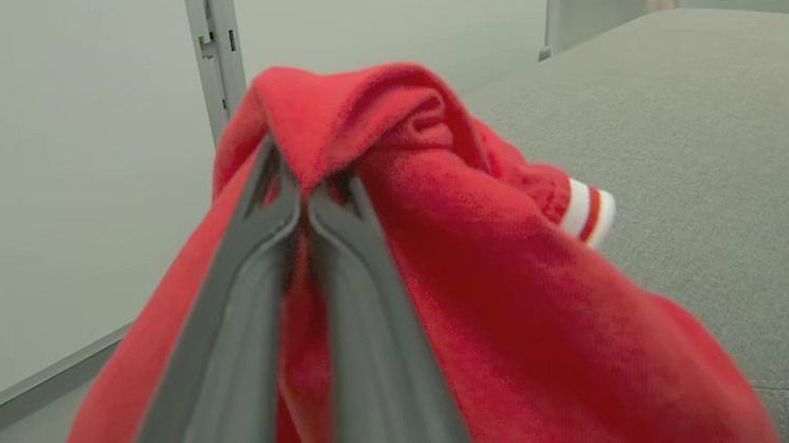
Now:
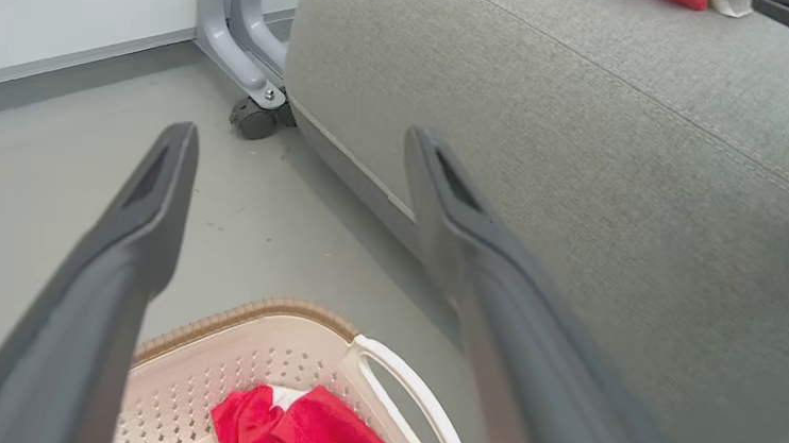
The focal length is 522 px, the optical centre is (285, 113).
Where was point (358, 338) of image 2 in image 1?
out of view
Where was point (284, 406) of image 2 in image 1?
out of view
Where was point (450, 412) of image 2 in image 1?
out of view
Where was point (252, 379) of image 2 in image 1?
out of view
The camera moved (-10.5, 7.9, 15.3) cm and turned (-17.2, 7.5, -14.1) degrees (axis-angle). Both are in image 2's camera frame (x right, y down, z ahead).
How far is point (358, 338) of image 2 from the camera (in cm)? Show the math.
Same point in image 1: out of view, so can't triangulate
Estimated depth ~ 36.4 cm
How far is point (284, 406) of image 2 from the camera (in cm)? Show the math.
Same point in image 1: out of view, so can't triangulate
Estimated depth ~ 40.5 cm
